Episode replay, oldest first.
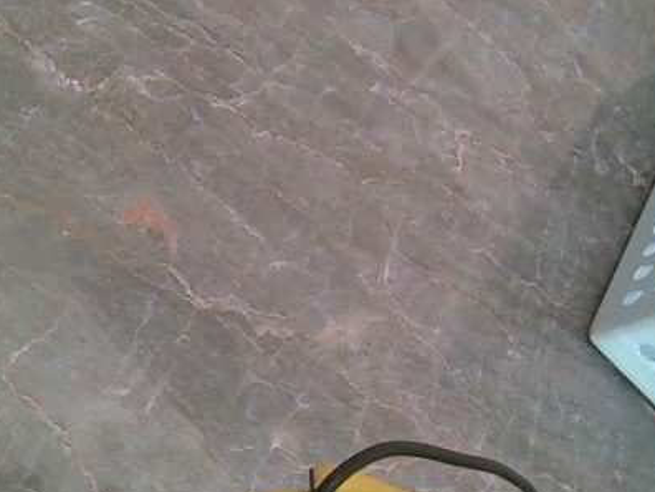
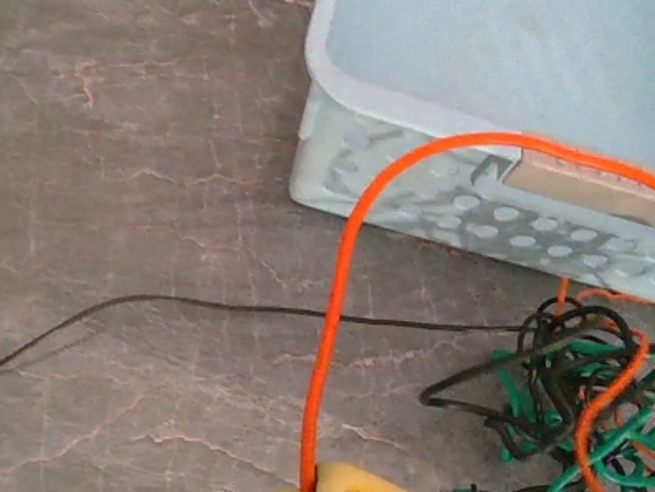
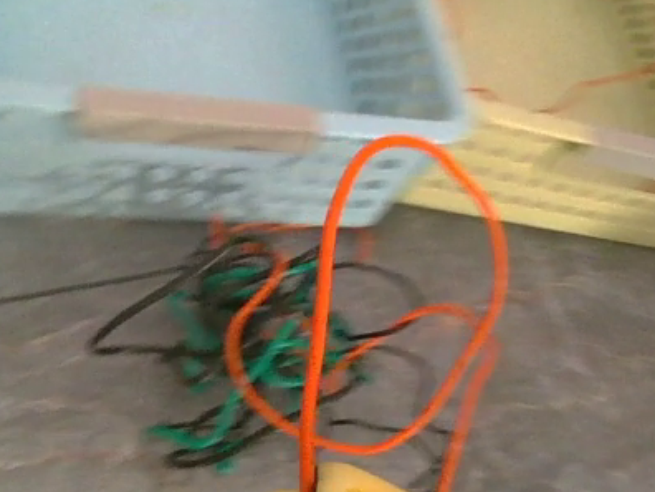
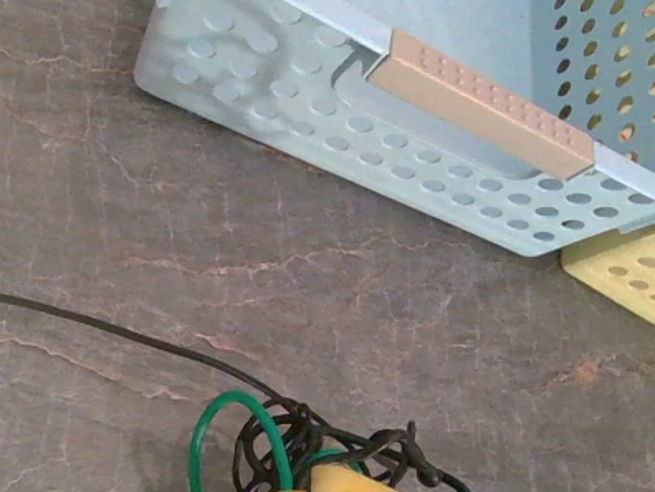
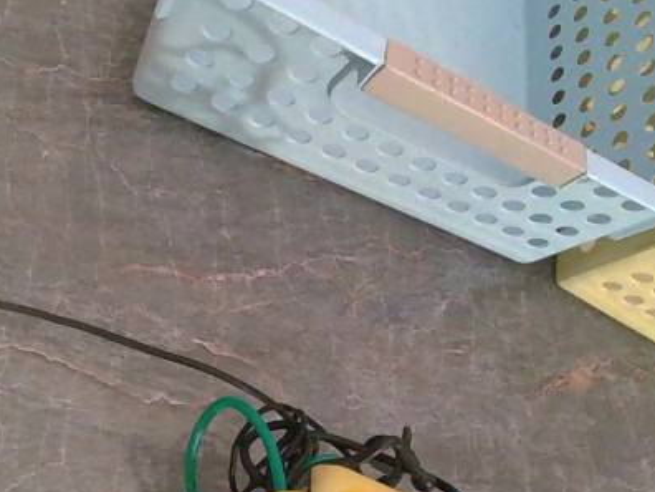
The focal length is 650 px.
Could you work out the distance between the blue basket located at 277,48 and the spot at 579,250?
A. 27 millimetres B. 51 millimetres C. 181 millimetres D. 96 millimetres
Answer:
C. 181 millimetres
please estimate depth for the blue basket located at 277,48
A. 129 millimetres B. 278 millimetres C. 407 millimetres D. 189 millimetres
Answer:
D. 189 millimetres
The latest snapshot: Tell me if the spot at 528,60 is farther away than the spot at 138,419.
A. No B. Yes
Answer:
B. Yes
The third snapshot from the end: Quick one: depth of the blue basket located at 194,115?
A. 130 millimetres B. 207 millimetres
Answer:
B. 207 millimetres
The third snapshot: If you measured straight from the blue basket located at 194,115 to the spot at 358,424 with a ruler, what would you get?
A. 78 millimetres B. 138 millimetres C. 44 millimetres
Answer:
B. 138 millimetres
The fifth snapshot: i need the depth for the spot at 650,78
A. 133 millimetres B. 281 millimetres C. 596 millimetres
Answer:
B. 281 millimetres
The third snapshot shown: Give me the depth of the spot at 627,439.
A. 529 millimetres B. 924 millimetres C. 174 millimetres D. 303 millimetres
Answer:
D. 303 millimetres
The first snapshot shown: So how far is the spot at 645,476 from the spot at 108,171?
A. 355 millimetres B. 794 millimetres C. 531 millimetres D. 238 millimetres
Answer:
D. 238 millimetres
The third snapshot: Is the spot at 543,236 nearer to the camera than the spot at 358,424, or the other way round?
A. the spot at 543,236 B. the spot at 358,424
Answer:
B. the spot at 358,424
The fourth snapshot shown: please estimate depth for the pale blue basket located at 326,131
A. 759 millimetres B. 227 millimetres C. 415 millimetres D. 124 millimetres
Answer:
B. 227 millimetres
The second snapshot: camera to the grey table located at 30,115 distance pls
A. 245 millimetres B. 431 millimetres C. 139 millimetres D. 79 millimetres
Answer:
A. 245 millimetres
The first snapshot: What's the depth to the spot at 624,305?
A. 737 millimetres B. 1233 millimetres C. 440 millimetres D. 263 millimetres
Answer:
D. 263 millimetres
